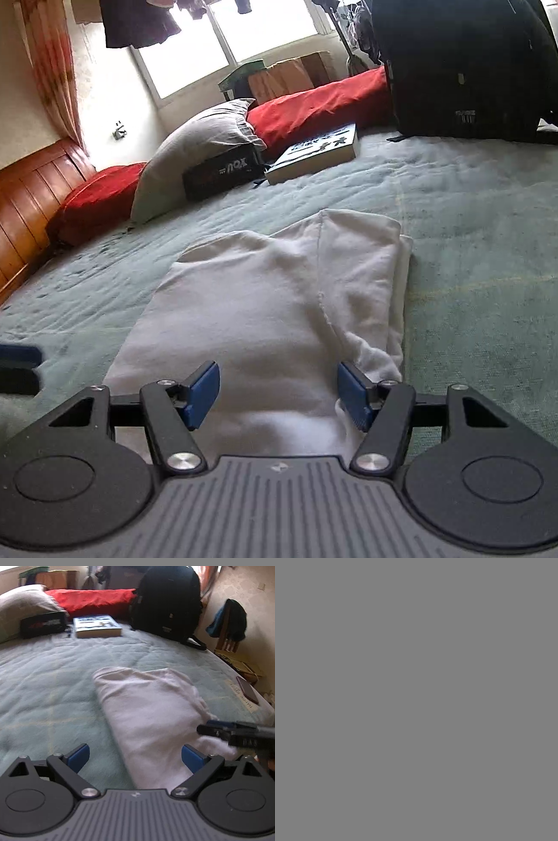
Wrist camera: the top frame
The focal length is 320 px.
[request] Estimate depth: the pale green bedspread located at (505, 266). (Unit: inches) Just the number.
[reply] 7.5
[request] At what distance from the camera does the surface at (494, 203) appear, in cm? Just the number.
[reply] 26.3
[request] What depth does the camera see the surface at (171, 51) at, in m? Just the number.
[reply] 2.168
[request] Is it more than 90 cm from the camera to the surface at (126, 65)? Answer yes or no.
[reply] Yes
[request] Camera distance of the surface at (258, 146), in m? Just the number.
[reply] 0.725
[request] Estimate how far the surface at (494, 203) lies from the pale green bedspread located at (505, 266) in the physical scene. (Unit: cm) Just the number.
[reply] 11.1
